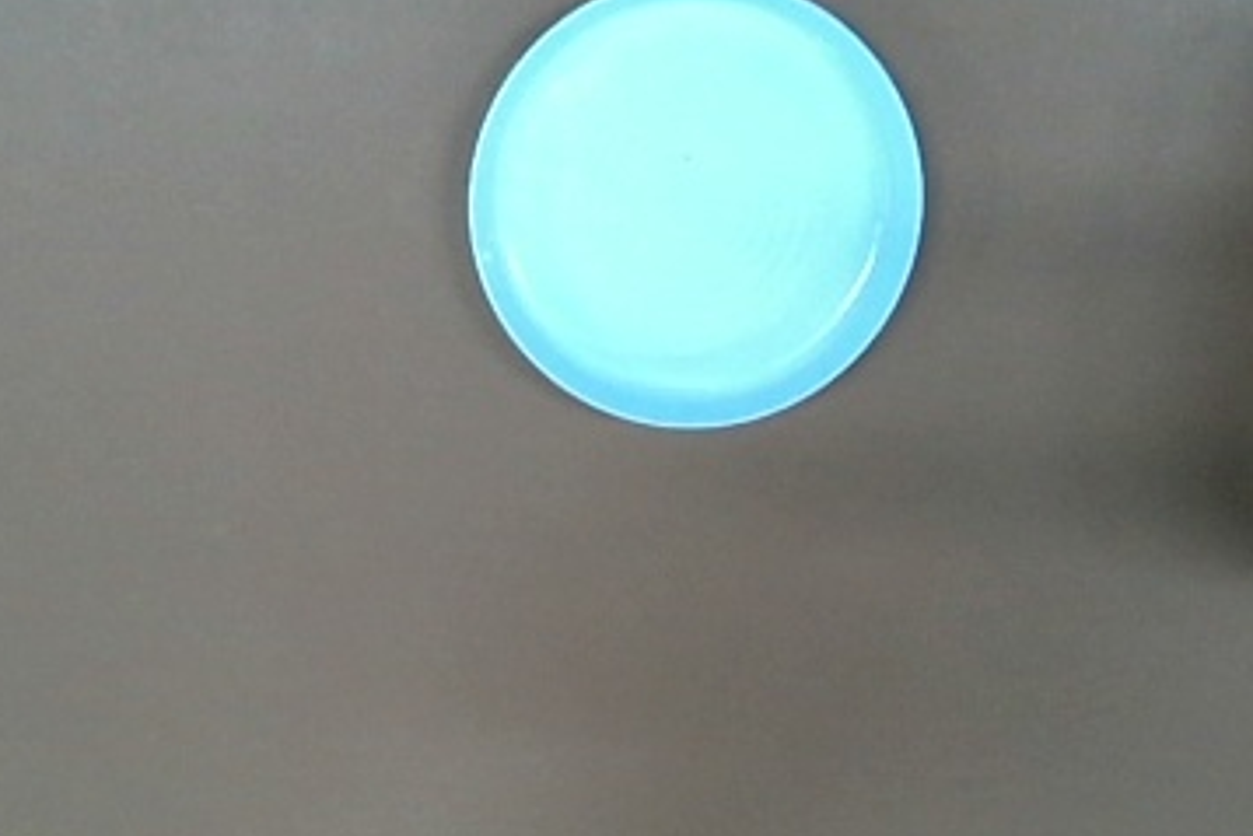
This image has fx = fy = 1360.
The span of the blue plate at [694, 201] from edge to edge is 0.19 meters.
